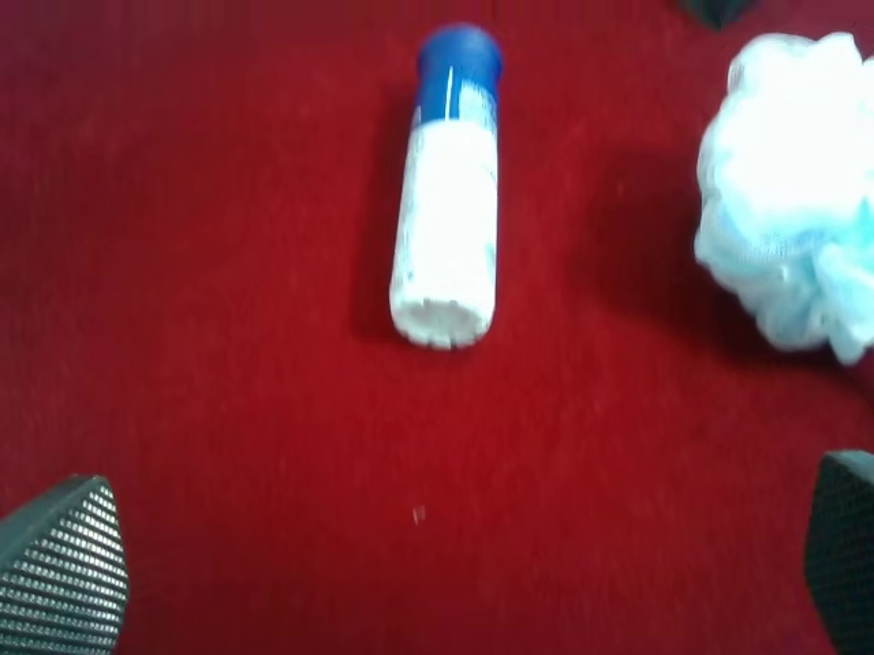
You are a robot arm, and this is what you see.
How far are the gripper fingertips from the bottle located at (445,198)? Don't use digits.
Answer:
twelve inches
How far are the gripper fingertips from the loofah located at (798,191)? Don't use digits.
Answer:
eleven inches
